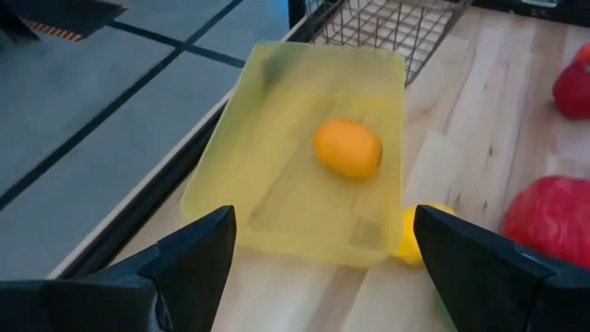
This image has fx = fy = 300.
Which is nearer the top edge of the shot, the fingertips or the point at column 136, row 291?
The fingertips are nearer the top of the shot than the point at column 136, row 291.
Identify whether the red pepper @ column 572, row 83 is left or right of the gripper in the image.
Right for the red pepper @ column 572, row 83.
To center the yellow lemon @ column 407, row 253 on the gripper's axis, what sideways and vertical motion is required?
Go 8.4 cm right and 10.1 cm down.
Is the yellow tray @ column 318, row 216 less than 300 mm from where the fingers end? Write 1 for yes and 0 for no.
1
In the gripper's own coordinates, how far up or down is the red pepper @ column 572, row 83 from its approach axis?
You'd move 3.2 cm up.
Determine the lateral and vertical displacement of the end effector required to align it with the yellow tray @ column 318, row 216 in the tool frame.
It's 1.1 cm right and 9.9 cm down.
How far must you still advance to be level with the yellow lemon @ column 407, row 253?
Around 12.1 cm to go.
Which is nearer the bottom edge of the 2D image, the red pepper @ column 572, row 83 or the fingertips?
The fingertips are closer to the bottom edge than the red pepper @ column 572, row 83.
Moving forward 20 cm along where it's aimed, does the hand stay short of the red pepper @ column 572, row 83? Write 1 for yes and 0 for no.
1
